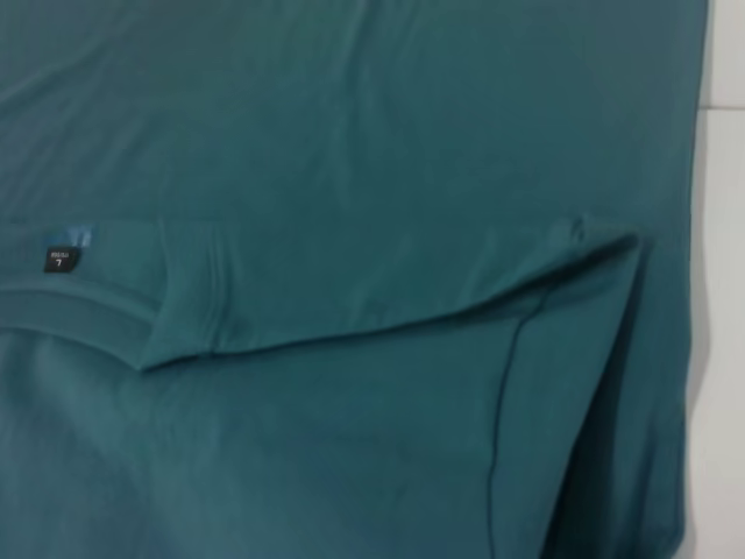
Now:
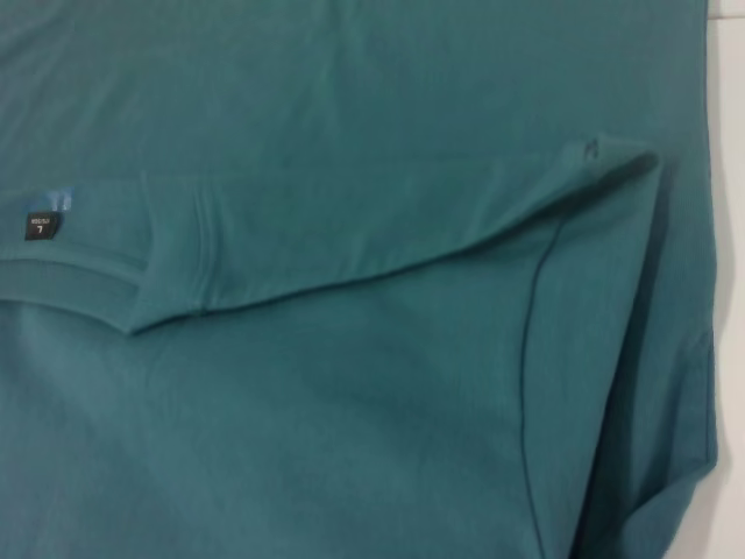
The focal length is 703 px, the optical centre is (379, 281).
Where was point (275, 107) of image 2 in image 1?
[289, 160]
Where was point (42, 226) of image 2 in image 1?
[61, 260]
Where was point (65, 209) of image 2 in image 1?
[84, 245]
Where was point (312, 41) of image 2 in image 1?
[328, 99]
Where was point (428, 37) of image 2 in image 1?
[438, 103]
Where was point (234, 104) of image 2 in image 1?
[251, 154]
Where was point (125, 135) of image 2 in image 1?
[145, 178]
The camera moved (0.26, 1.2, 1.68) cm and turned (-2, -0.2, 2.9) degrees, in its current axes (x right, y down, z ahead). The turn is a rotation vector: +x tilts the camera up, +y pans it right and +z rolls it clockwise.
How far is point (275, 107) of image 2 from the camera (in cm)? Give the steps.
Same point in image 1: (289, 160)
Lens distortion: small
With the camera's turn undone = (289, 160) rotated by (2, 0.2, -2.9) degrees = (284, 139)
Shift in y = 139 - 107 = 32 px
Pixels from centre = 139 - 281 = -142 px
Depth = (focal length · move down - pixels from centre · move ahead) / shift = (703 · 1.2 - (-142) · 1.68) / 32 = (843.6 - (-238.56)) / 32 = 1082.16 / 32 = 33.8 cm
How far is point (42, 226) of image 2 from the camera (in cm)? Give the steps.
Same point in image 1: (61, 260)
Lens distortion: small
With the camera's turn undone = (61, 260) rotated by (2, 0.2, -2.9) degrees = (62, 252)
Shift in y = 252 - 226 = 26 px
Pixels from centre = 252 - 281 = -29 px
Depth = (focal length · move down - pixels from centre · move ahead) / shift = (703 · 1.2 - (-29) · 1.68) / 26 = (843.6 - (-48.72)) / 26 = 892.32 / 26 = 34.3 cm
